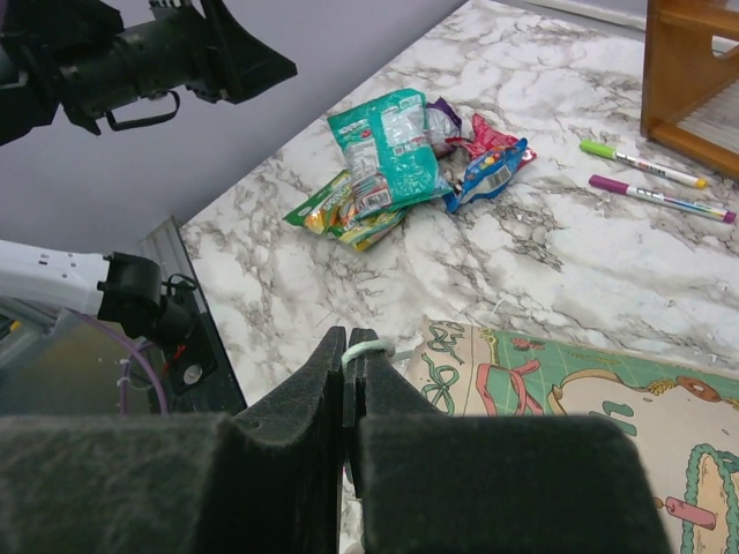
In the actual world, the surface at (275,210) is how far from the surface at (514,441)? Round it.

Around 0.74 m.

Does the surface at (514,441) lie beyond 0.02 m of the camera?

Yes

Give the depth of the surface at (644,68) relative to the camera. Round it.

It's about 0.44 m away.

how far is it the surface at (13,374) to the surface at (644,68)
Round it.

My estimate is 1.05 m.

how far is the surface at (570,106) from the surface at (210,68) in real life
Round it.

roughly 0.45 m

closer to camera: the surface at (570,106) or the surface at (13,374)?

The surface at (570,106), I think.

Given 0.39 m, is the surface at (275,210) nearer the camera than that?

No

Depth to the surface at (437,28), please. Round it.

0.83 m from the camera.

